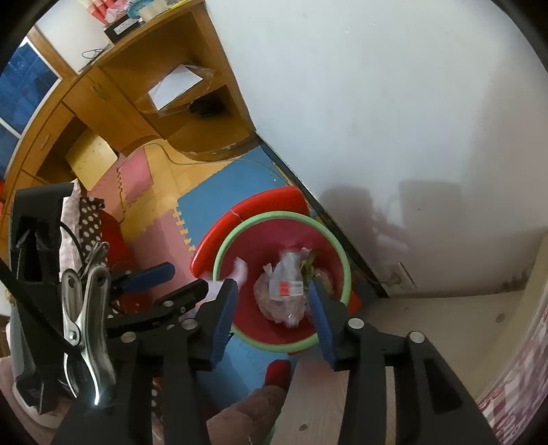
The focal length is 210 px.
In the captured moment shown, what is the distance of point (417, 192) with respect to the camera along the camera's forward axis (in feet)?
0.824

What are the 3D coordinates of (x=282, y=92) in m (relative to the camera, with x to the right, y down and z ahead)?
(0.021, -0.315, 0.419)

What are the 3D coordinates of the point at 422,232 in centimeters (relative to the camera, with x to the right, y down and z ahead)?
(24.4, 0.7, 28.5)

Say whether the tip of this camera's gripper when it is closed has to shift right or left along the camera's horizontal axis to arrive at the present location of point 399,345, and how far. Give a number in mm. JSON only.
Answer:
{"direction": "right", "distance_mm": 48}

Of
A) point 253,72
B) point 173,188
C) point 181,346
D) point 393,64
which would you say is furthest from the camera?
point 173,188

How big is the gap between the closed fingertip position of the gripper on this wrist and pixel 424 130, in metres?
0.230

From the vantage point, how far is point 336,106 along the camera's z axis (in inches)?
11.67

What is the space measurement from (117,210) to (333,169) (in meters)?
1.374

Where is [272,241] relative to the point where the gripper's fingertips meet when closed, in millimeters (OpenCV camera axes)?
(-4, -10, 298)

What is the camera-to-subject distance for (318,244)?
1.360ft

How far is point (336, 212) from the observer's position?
0.620 meters

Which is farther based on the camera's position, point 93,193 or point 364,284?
point 93,193

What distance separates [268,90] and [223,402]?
3.951 ft

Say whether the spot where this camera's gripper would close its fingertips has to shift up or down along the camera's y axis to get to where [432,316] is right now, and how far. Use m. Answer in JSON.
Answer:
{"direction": "down", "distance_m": 0.131}

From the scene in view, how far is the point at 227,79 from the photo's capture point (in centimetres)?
60.5

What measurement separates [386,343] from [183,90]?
94.4 centimetres

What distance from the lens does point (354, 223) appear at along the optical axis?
1.790ft

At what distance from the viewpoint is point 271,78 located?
0.411 meters

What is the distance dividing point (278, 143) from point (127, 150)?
4.213 ft

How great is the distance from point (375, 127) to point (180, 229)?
3.267 ft

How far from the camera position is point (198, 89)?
666 millimetres

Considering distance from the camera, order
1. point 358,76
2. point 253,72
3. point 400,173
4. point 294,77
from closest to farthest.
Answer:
point 358,76 < point 400,173 < point 294,77 < point 253,72

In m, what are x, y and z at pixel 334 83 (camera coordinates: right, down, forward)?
(0.093, -0.220, 0.259)

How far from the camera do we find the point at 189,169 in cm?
110.4

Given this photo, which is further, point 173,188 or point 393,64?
point 173,188

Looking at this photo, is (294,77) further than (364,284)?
No

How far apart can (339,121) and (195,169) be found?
96.3cm
